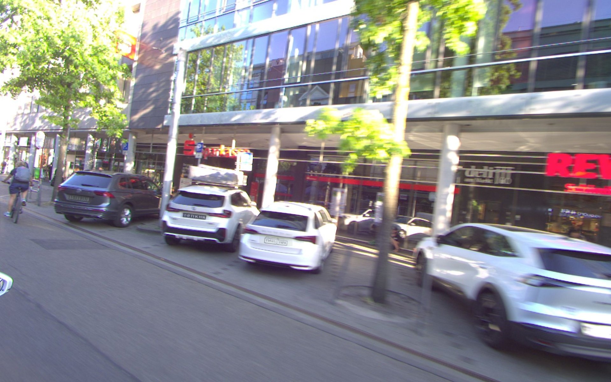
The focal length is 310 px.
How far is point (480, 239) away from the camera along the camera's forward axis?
200 inches

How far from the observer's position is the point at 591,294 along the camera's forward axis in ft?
11.4

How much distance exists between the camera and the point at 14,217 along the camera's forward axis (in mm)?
8347

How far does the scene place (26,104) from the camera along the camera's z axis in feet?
87.9

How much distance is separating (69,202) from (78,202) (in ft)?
0.82

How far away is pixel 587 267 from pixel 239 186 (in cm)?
807

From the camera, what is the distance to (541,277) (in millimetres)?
3695

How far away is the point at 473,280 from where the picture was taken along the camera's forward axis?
16.0 feet

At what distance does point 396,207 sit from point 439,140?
19.6 ft

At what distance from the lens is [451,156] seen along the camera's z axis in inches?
344

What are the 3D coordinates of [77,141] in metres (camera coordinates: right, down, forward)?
(-15.84, -3.84, 21.69)

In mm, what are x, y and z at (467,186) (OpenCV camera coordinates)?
(5735, -448, 11222)

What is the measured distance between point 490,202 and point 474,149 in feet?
6.08

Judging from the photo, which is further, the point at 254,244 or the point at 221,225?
the point at 221,225

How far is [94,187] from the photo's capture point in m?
9.18

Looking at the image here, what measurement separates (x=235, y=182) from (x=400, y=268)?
5.05 metres

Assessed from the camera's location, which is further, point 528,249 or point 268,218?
point 268,218

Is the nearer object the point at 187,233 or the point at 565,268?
the point at 565,268

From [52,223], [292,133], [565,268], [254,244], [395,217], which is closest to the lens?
[565,268]

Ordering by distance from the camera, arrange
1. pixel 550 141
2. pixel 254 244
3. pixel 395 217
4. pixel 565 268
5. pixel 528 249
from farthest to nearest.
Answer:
pixel 550 141
pixel 254 244
pixel 395 217
pixel 528 249
pixel 565 268

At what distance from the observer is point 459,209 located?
11.4m

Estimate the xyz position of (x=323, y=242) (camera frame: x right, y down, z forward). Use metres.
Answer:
(0.35, 0.89, 6.77)

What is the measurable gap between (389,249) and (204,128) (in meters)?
11.9
